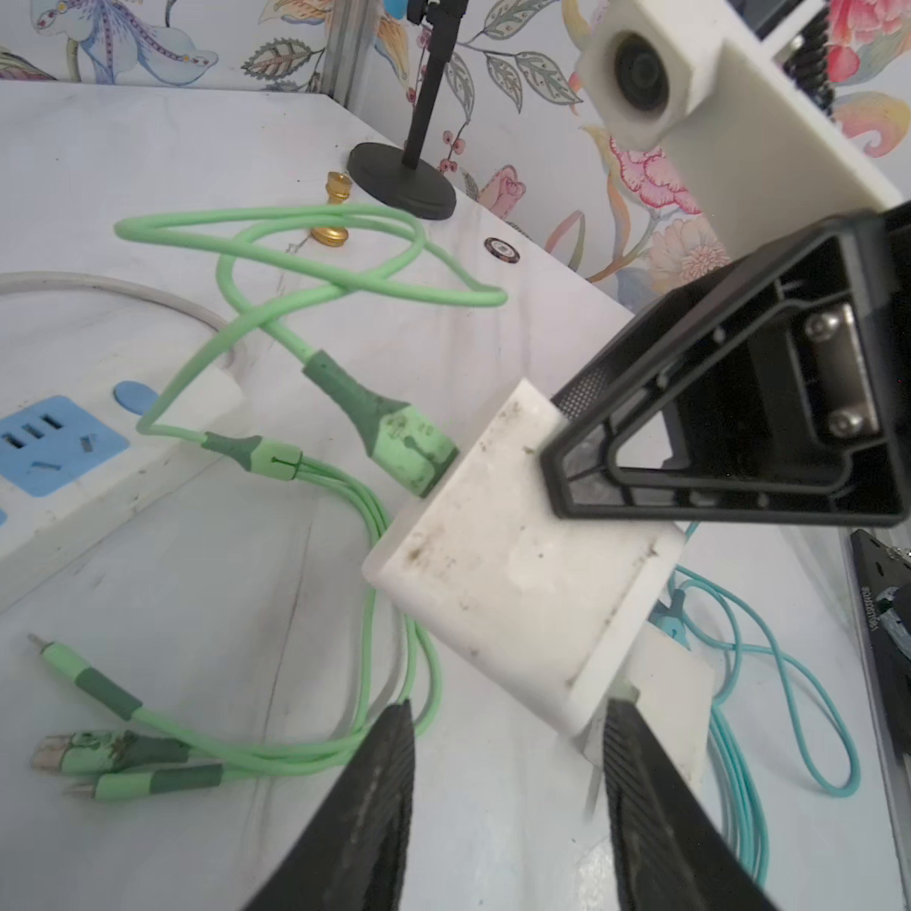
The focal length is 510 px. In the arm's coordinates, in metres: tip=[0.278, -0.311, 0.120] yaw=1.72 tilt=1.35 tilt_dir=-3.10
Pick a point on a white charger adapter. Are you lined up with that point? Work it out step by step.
White charger adapter: pixel (501, 543)
Spot straight below the gripper: (365, 874)
Gap right in the picture ≈ -0.010 m (measured parallel to the ground, though from here the point appears right of the landing spot)
Gap up in the picture ≈ 0.026 m
Picture right, in the arm's axes = (cos(yaw), sin(yaw)) = (cos(1.72), sin(1.72)) = (-0.149, 0.989)
Picture up, in the arm's axes = (-sin(yaw), cos(yaw)) = (-0.989, -0.149)
Move = gap right × picture right + gap up × picture up = -0.010 × (-0.149, 0.989) + 0.026 × (-0.989, -0.149) = (-0.024, -0.014) m
Target = tip + move = (0.278, -0.311) + (-0.024, -0.014) = (0.254, -0.325) m
Length of the move = √((-0.024)² + (-0.014)²) = 0.028 m
Lined up (within 0.02 m)? 0.028 ≥ 0.02, so no
